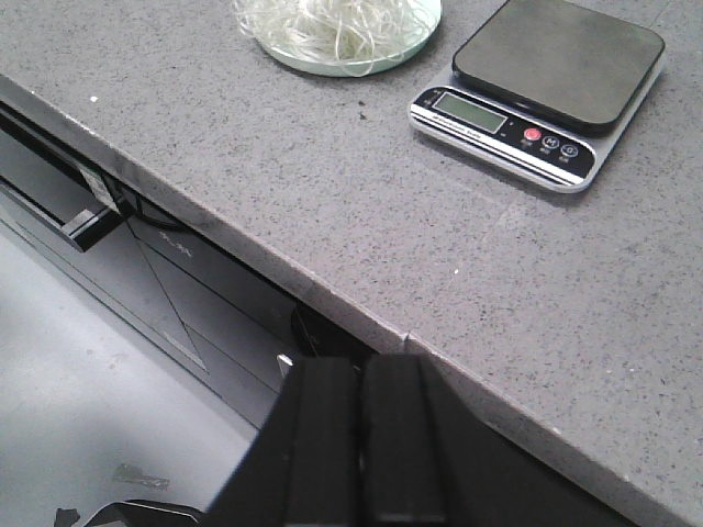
Query: Distance of pixel (505,346) from the lens? Reply in plain English.
Result: The image puts pixel (505,346) at a depth of 32.7 cm.
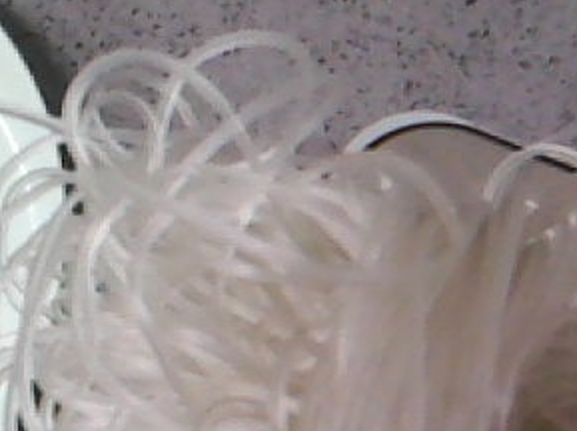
Query: Distance of pixel (346,398) from the lens? Reply in plain English.
Result: The image puts pixel (346,398) at a depth of 10.7 cm.
